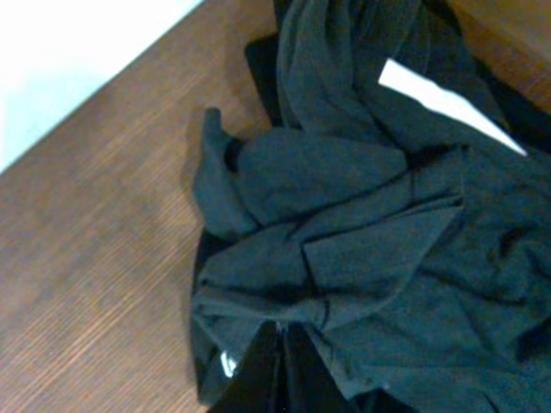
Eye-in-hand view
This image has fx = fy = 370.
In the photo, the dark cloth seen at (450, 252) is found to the right of the gripper.
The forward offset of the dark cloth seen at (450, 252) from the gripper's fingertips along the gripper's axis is 8.9 centimetres.
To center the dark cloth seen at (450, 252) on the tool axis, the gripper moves 8.5 centimetres right and 2.8 centimetres down.
